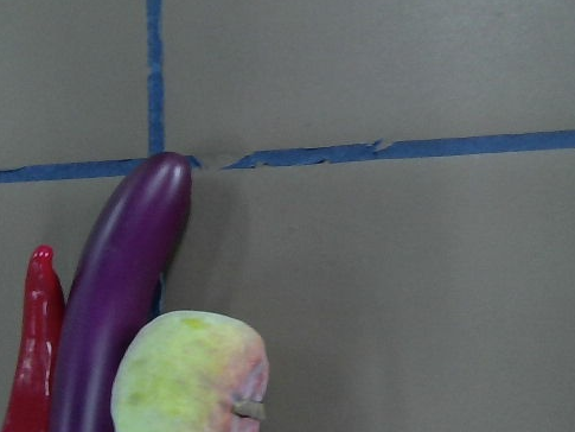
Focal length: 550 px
Work out how far the surface at (x=328, y=69) is from the camera's viewpoint. Reply in plain English.

In camera coordinates, the surface at (x=328, y=69) has a depth of 32.4 cm.

At what distance from the camera does the surface at (x=157, y=245) appear? Reply in plain English.

In camera coordinates, the surface at (x=157, y=245) has a depth of 28.9 cm.

How far back from the lens is the surface at (x=459, y=326)? Reply in plain English.

The distance between the camera and the surface at (x=459, y=326) comes out to 29.3 cm.

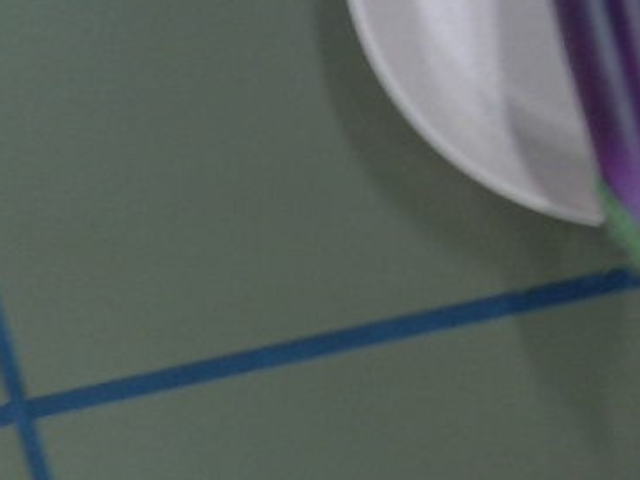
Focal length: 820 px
Work out how far the surface at (x=377, y=322) is from the camera's viewpoint. Reply in plain English.

In camera coordinates, the surface at (x=377, y=322) has a depth of 35.3 cm.

At what distance from the camera does the surface at (x=83, y=25) appear? Reply in plain English.

In camera coordinates, the surface at (x=83, y=25) has a depth of 36.9 cm.

How far back from the lens is the surface at (x=283, y=201)? Reply in plain English.

The distance between the camera and the surface at (x=283, y=201) comes out to 35.7 cm.

